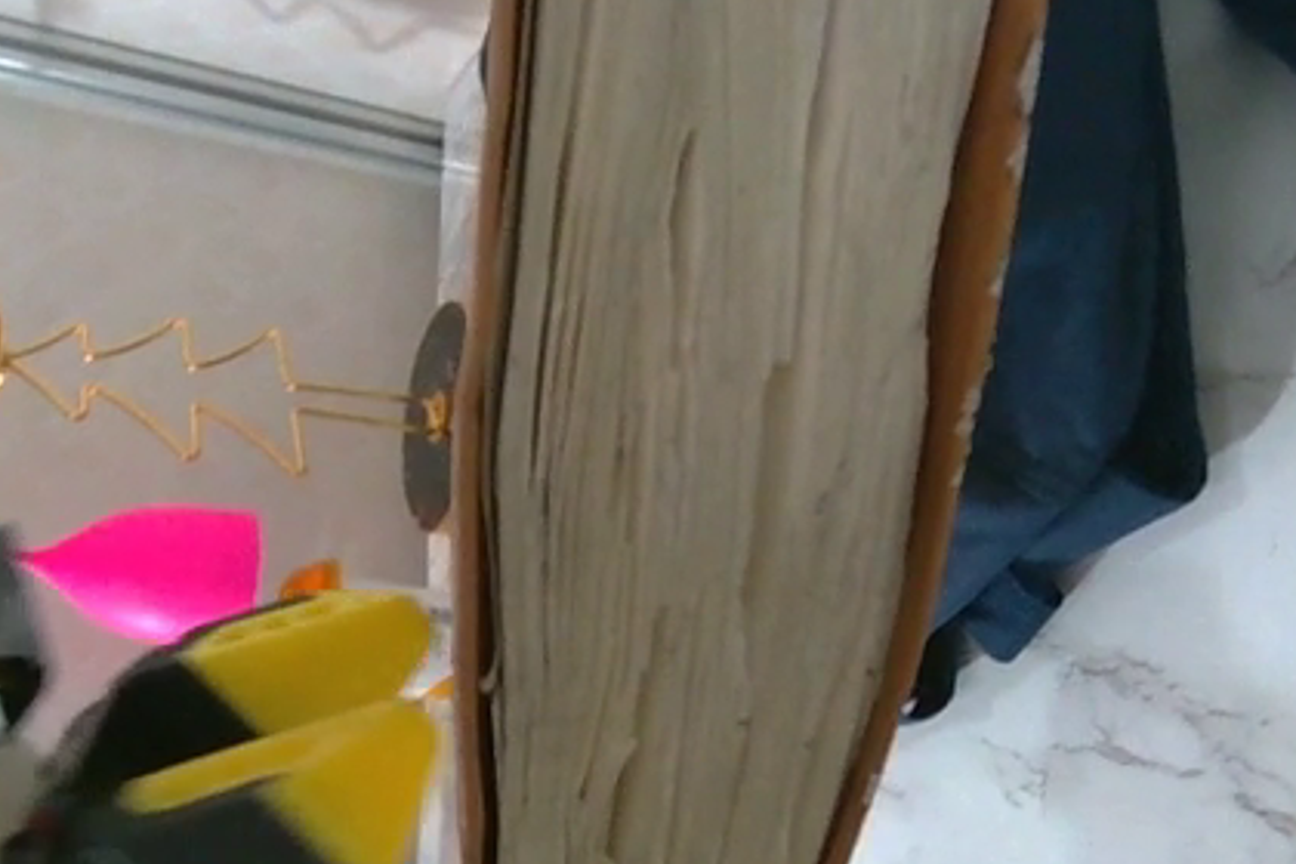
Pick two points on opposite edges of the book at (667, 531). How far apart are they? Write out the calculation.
Real size ~ 2.2 cm
Edges: (459, 516), (939, 552)
Apparent size = sqrt((939 - 459)**2 + (552 - 516)**2) = 481 px
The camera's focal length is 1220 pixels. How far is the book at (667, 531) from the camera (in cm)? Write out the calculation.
Depth = focal length * real size / apparent size = 1220 * 2.2 / 481 = 5.6 cm
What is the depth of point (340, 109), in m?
0.932
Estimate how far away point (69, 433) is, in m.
0.830
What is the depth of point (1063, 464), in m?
0.299
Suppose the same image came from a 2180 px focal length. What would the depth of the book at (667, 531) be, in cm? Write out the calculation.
Depth = focal length * real size / apparent size = 2180 * 2.2 / 481 = 10.0 cm
